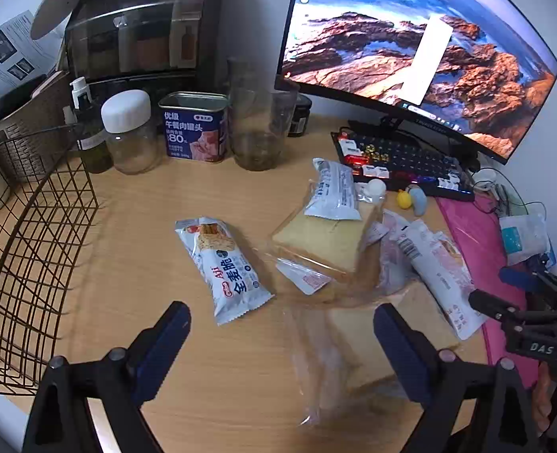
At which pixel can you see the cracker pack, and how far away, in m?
[224, 266], 0.210 m

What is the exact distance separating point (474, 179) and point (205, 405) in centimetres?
67.0

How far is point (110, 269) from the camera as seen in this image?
214mm

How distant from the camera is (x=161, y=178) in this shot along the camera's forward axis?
0.303 metres

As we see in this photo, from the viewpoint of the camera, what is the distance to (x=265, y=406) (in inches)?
6.51

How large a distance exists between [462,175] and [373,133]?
0.218m

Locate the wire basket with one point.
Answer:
(24,278)

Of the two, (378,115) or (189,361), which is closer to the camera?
(189,361)

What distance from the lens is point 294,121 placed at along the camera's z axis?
0.381m

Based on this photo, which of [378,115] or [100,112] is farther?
[378,115]

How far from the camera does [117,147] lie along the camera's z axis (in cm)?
25.9

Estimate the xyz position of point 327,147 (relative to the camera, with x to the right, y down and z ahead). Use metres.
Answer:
(0.087, -0.139, 0.409)

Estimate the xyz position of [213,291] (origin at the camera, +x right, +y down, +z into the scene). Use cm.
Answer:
(-5.7, 5.7, 20.2)

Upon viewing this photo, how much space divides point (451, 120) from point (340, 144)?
0.221 metres

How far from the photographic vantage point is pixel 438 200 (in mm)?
376

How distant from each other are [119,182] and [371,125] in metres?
0.526

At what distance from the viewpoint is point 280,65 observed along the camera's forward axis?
0.284 m

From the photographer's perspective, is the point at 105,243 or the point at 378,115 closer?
the point at 105,243

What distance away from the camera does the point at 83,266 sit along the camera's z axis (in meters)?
0.207
